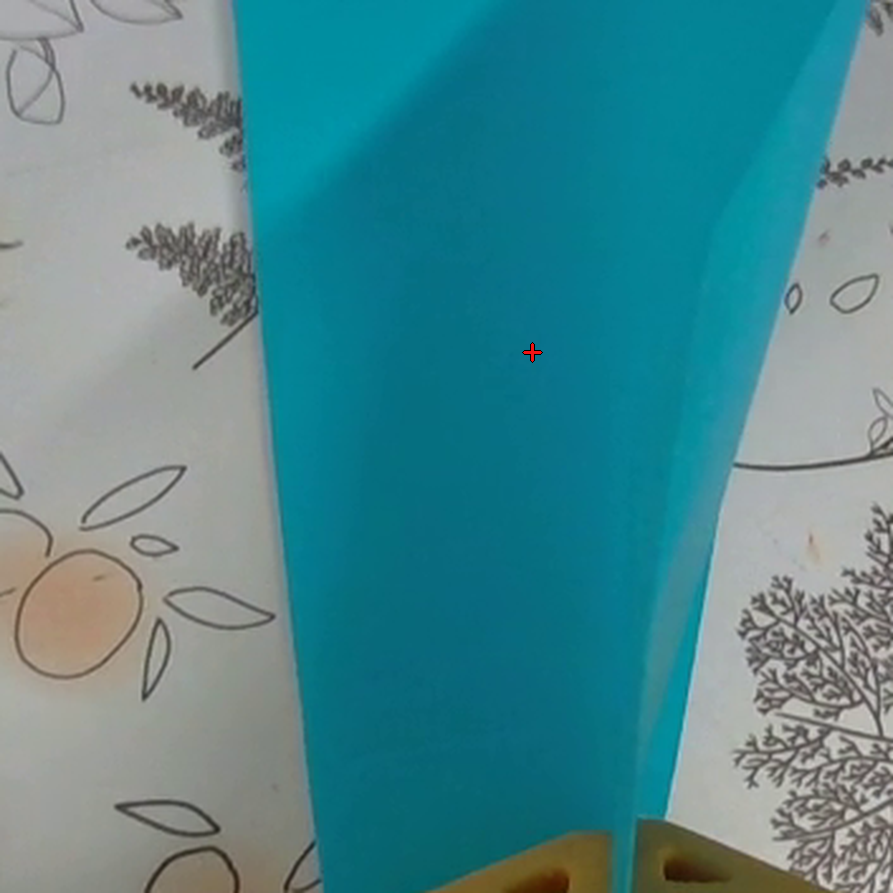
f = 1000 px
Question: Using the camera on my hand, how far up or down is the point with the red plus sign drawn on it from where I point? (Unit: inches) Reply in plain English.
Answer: Go 1.5 inches up.

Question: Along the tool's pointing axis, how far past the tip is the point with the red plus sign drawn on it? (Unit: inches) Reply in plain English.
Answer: Still 1.7 inches.

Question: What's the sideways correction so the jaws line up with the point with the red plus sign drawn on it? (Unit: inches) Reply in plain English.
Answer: 0.4 inches left, roughly.

